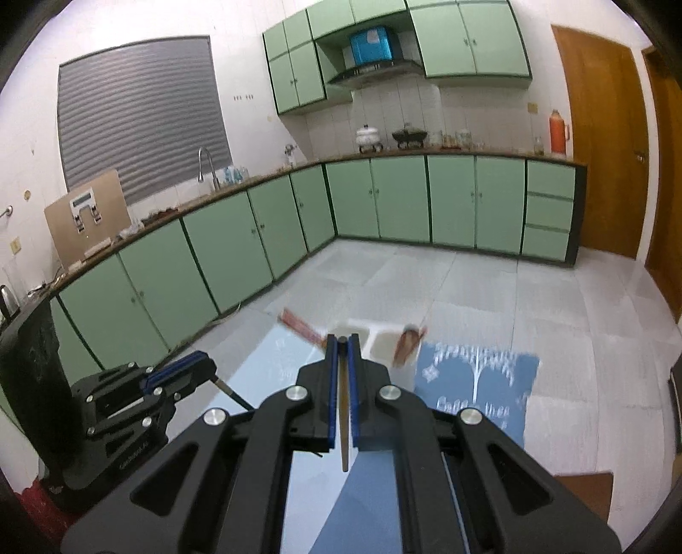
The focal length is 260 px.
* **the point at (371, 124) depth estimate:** 2.24 m
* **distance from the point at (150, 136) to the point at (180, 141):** 0.27 m
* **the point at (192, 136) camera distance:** 1.63 m
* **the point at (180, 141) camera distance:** 1.57 m
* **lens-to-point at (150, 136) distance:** 1.35 m
